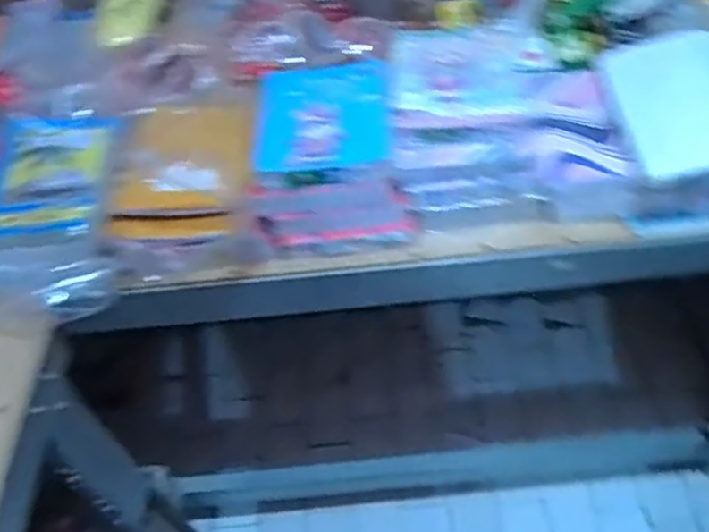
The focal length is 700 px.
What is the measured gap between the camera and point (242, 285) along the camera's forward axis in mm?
907

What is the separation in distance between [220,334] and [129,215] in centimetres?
90.2

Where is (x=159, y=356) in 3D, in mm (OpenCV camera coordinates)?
(-442, 206, 1620)

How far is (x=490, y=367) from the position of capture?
160.3cm

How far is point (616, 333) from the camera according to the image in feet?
4.989

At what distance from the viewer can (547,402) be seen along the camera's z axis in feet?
5.171

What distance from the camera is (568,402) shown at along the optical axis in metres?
1.565

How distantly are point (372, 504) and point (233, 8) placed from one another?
0.988 m

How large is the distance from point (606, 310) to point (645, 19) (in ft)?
2.412

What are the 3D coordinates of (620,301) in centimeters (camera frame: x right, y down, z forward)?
(58.3, 7.8, 149.7)

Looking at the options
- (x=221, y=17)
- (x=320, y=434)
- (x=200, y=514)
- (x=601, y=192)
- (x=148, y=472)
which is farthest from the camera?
(x=320, y=434)

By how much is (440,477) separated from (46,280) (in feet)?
3.086

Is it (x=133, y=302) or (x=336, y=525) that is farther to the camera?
(x=336, y=525)

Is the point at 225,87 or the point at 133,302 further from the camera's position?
the point at 225,87

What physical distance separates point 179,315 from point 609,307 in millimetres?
991

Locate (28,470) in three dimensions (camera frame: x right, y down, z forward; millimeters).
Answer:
(-348, 219, 770)

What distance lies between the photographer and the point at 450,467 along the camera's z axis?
4.809 ft

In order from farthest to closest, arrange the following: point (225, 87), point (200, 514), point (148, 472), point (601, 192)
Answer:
point (200, 514) → point (148, 472) → point (225, 87) → point (601, 192)

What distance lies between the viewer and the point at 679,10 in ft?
3.167

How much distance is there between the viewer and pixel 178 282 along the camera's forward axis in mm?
862

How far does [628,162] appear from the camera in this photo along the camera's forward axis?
0.783m

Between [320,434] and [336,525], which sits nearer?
[336,525]
